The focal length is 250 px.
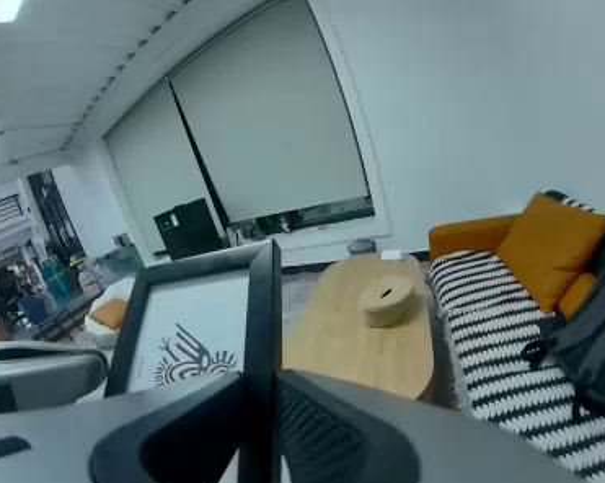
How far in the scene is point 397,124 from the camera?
5.756ft

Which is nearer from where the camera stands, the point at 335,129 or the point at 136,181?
the point at 335,129

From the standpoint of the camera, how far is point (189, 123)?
99.89 inches

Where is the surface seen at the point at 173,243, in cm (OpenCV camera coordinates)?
(-121.9, 1.4, 213.2)

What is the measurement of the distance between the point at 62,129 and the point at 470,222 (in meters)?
4.828

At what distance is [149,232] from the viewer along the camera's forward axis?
3433 millimetres

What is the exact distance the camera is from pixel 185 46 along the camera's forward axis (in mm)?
2014

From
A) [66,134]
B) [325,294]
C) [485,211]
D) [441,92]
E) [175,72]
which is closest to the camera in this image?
[325,294]

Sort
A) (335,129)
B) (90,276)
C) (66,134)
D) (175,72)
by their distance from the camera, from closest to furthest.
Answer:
(335,129) < (175,72) < (66,134) < (90,276)

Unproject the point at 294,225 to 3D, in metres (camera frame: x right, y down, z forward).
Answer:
(-0.085, -0.169, 2.667)

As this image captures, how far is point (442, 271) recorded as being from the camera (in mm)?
1178

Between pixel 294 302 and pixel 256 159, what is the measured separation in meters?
1.468

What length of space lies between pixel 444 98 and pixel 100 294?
5216 millimetres

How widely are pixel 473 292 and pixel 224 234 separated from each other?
8.446 ft

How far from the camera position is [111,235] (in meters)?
3.580

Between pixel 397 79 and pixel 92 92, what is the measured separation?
11.375 ft

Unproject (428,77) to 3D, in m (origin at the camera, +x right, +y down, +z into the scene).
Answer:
(0.922, -1.155, 1.535)

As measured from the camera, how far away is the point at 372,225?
2134 mm

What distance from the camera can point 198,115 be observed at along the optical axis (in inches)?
96.94

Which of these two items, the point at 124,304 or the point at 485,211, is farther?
the point at 124,304

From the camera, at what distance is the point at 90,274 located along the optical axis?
11.223 feet

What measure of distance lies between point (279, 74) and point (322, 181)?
1.065 m

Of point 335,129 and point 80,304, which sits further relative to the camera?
point 80,304
